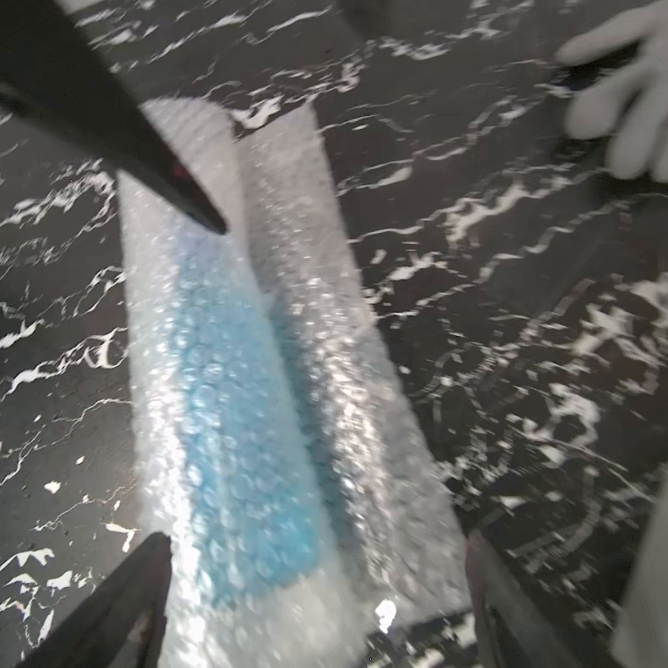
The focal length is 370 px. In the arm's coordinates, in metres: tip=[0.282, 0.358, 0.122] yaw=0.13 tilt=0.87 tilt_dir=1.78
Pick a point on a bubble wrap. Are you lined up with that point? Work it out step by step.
Bubble wrap: pixel (293, 495)
Where the gripper would land, going straight down: (342, 530)
Error right in the picture ≈ -0.019 m
Error up in the picture ≈ 0.015 m
Picture right, in the arm's axes = (cos(yaw), sin(yaw)) = (cos(0.13), sin(0.13)) = (0.992, 0.130)
Picture up, in the arm's axes = (-sin(yaw), cos(yaw)) = (-0.130, 0.992)
Move = error right × picture right + error up × picture up = -0.019 × (0.992, 0.130) + 0.015 × (-0.130, 0.992) = (-0.021, 0.012) m
Goal = tip + move = (0.282, 0.358) + (-0.021, 0.012) = (0.261, 0.370) m
Length of the move = √((-0.021)² + 0.012²) = 0.024 m
Lined up (within 0.02 m)? 0.024 ≥ 0.02, so no
